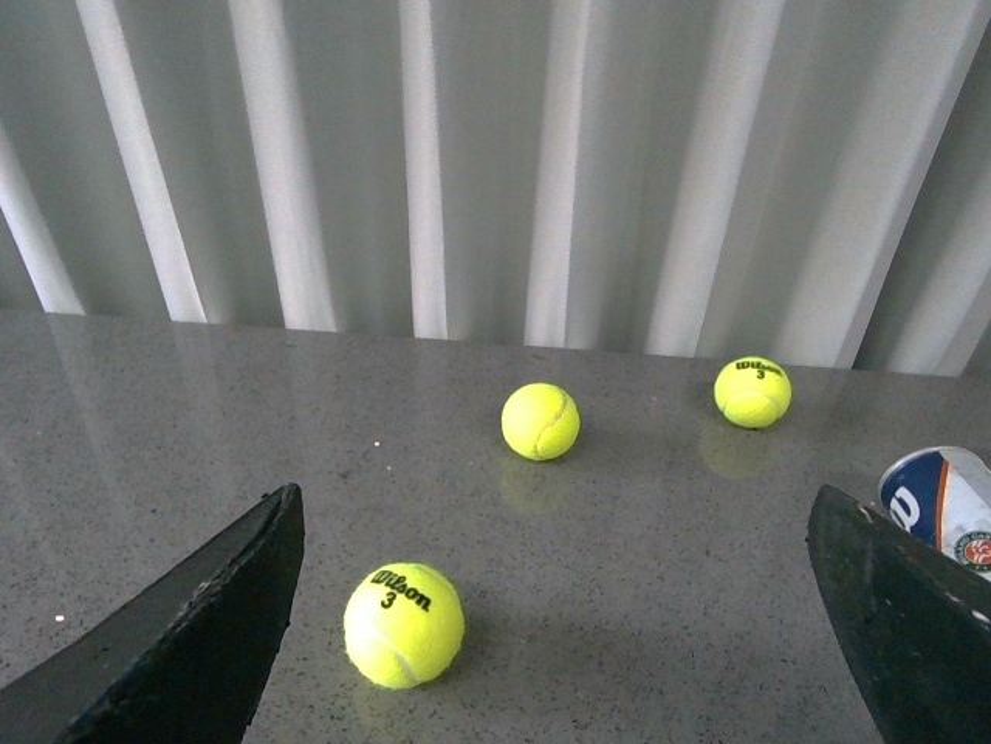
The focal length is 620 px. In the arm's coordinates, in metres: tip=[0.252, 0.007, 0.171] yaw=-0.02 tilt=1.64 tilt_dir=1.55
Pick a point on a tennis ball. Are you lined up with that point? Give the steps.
Tennis ball: pixel (404, 619)
Going straight down, the gripper lands: below the image
Gap right in the image: about -0.052 m
Gap up in the image: about 0.158 m
Image right, in the arm's axes = (cos(yaw), sin(yaw)) = (cos(-0.02), sin(-0.02)) = (1.000, -0.020)
Image up, in the arm's axes = (-sin(yaw), cos(yaw)) = (0.020, 1.000)
Move = gap right * image right + gap up * image up = -0.052 * (1.000, -0.020) + 0.158 * (0.020, 1.000) = (-0.049, 0.159) m
Target = tip + move = (0.252, 0.007) + (-0.049, 0.159) = (0.203, 0.166) m
Distance to move = sqrt((-0.049)^2 + 0.159^2) = 0.166 m
Lined up (within 0.02 m)? 0.166 >= 0.02, so no
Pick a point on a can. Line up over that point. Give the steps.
Can: pixel (934, 492)
Going straight down, the gripper lands: below the image
Gap right in the image: about 0.298 m
Gap up in the image: about 0.262 m
Image right, in the arm's axes = (cos(yaw), sin(yaw)) = (cos(-0.02), sin(-0.02)) = (1.000, -0.020)
Image up, in the arm's axes = (-sin(yaw), cos(yaw)) = (0.020, 1.000)
Move = gap right * image right + gap up * image up = 0.298 * (1.000, -0.020) + 0.262 * (0.020, 1.000) = (0.303, 0.256) m
Target = tip + move = (0.252, 0.007) + (0.303, 0.256) = (0.555, 0.263) m
Distance to move = sqrt(0.303^2 + 0.256^2) = 0.397 m
Lined up to begin with (within 0.02 m)? 0.397 >= 0.02, so no
